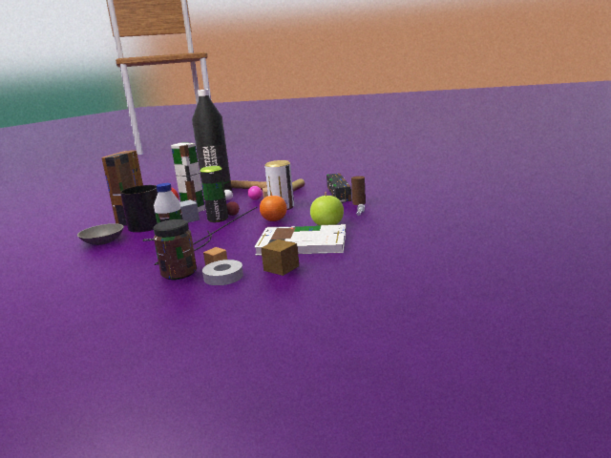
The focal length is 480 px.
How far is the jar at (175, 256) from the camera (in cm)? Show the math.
Actual size ≈ 10.7 cm
Endpoints: (169, 221), (179, 279)
Apparent size = √((179 - 169)² + (279 - 221)²) = 59 px
Depth = focal length · actual size / apparent size = 480 · 10.7 / 59 = 87.1 cm
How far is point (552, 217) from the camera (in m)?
1.041
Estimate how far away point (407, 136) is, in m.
2.267
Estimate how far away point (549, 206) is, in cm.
111.0
